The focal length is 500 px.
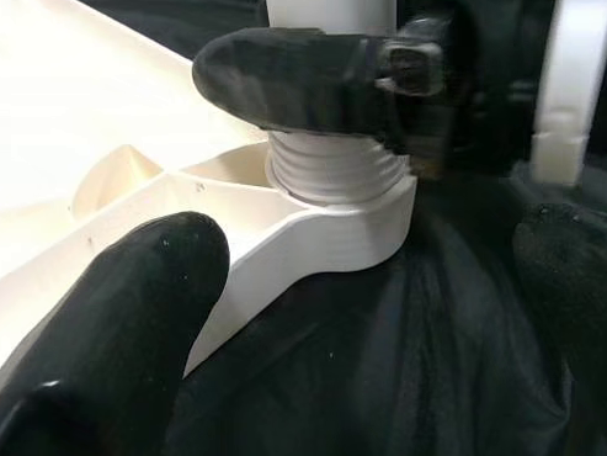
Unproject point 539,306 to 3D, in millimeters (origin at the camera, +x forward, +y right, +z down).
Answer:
(89, 43, 14)

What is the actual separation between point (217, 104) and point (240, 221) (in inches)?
2.14

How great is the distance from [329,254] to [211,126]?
3.25 inches

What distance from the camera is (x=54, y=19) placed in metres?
0.294

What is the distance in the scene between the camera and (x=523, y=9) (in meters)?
0.091

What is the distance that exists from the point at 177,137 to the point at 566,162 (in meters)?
0.162

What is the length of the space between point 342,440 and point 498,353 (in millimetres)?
58

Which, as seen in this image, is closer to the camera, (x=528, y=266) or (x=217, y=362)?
(x=528, y=266)

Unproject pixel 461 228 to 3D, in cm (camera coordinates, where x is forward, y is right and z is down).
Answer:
(19.3, 6.2, 0.0)

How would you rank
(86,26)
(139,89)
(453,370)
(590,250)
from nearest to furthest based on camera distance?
(590,250)
(453,370)
(139,89)
(86,26)

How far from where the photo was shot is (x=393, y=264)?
0.607ft

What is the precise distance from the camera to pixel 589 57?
0.083 metres

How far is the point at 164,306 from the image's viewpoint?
75mm

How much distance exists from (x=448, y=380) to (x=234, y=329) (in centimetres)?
7.1

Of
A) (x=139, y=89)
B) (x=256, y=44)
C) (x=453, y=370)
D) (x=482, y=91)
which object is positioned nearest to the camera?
(x=482, y=91)

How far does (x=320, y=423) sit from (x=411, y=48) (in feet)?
0.352

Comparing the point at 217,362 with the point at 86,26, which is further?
the point at 86,26

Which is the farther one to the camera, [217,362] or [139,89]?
[139,89]

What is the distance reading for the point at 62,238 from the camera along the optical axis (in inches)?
6.25

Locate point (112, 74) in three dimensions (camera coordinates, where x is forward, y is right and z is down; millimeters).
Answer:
(254, -97, -78)

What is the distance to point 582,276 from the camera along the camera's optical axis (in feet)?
0.245

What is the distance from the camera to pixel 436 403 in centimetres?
15.0

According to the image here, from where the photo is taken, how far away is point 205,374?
0.534 feet
